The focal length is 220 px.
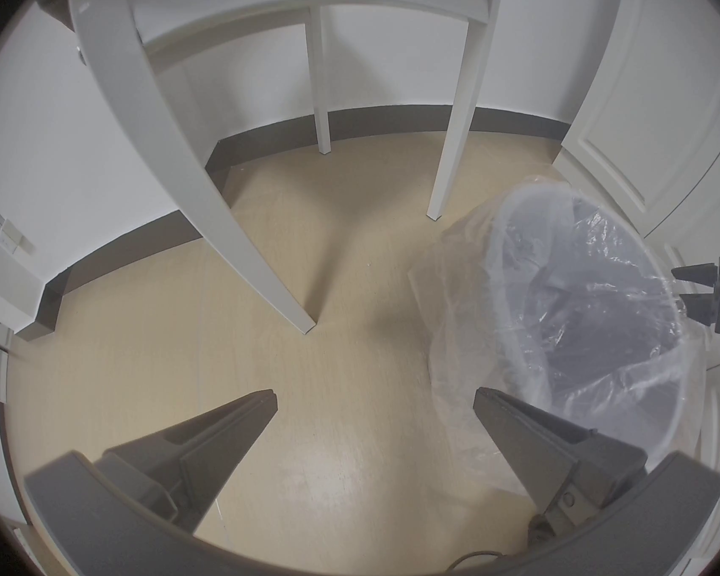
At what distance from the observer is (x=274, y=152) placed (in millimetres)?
572

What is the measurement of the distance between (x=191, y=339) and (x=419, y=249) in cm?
45.7

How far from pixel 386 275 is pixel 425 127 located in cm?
57.0

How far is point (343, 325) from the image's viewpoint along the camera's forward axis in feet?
1.118

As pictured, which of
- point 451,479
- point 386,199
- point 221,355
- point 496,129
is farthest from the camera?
point 496,129

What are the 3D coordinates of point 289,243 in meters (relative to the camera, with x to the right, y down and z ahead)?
(-0.139, -0.087, 0.418)

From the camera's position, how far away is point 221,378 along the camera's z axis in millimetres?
309

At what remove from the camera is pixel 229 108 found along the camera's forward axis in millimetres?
423

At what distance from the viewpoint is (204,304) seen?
368 mm

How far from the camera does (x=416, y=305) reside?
350 mm

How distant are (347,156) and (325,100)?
6.32 inches

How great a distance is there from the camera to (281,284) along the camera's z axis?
0.213 metres

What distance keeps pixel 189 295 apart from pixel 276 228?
0.750 ft

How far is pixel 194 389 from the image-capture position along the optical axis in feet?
0.985

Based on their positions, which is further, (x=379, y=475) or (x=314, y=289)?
(x=314, y=289)

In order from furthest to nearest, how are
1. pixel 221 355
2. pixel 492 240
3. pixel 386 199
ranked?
1. pixel 386 199
2. pixel 221 355
3. pixel 492 240

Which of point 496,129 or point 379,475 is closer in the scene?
point 379,475

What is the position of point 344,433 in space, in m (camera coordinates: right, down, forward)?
(-0.023, 0.203, 0.271)

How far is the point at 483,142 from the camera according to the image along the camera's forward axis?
1.902ft

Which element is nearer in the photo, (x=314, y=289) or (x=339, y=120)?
(x=314, y=289)

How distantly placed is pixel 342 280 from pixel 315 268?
0.056 meters

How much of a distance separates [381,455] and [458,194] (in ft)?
1.774

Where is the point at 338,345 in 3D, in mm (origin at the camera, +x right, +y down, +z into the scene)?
(-33, 88, 328)
